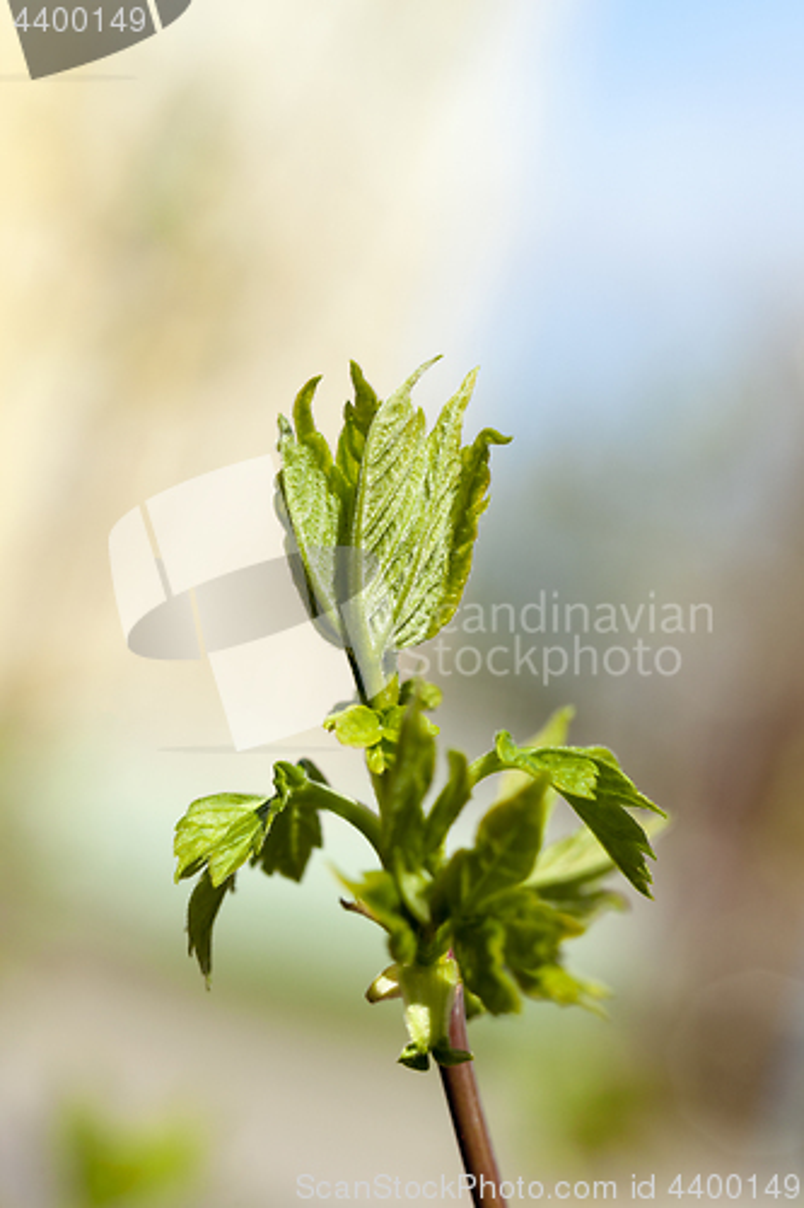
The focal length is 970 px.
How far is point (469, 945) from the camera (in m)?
0.099
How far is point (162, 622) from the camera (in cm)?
13.4
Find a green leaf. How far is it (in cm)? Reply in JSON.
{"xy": [385, 525], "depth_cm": 11.1}
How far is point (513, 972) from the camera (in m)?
0.098
